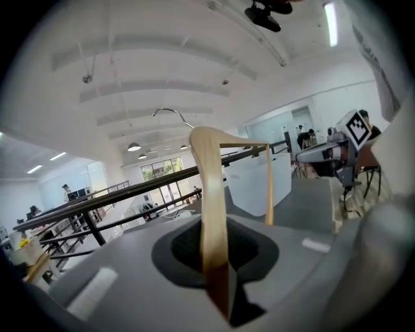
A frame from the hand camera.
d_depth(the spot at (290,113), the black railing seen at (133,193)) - 3.00 m
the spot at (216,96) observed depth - 4.01 m
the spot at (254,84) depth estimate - 3.04 m
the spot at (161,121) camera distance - 4.48 m
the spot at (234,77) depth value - 2.85 m
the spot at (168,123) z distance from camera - 4.94 m
